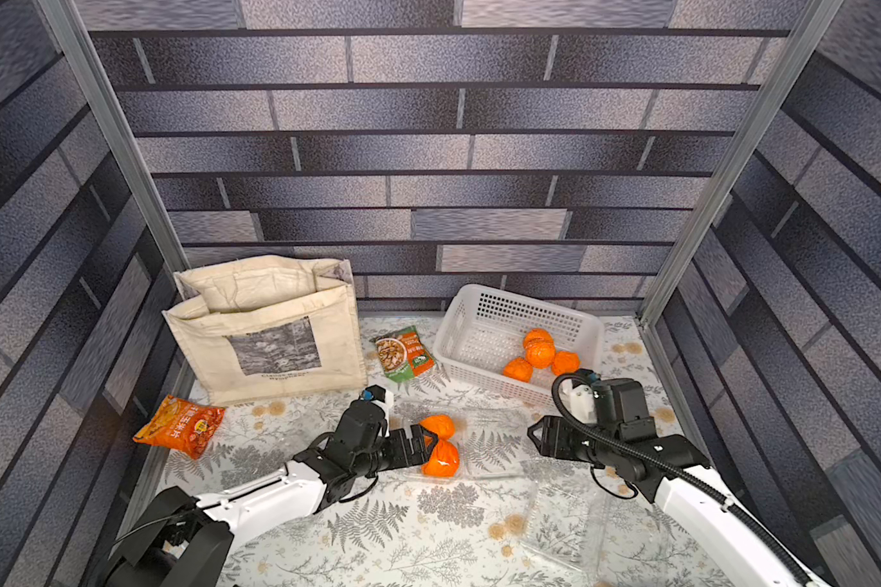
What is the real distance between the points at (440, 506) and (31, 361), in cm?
72.3
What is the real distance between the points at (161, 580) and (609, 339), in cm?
109.4
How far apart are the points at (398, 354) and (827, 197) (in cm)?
82.7
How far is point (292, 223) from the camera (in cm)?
107.3
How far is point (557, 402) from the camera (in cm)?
64.0
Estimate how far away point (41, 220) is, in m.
0.713
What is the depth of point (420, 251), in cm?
113.3
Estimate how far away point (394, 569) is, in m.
0.835
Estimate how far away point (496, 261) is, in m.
1.161
